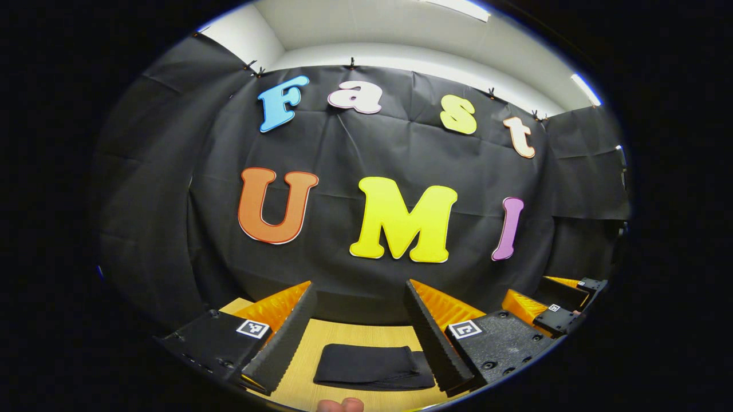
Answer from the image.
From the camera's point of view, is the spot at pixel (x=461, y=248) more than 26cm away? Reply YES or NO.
YES
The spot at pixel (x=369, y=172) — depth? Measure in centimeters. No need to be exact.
That's 58cm.
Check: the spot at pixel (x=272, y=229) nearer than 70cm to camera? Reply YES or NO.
YES
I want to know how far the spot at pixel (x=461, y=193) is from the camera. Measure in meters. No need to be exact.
Close to 0.58m.
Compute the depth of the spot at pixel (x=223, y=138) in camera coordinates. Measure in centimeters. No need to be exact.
It's 52cm away.
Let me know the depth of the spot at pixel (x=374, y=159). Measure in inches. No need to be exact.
23in or so.
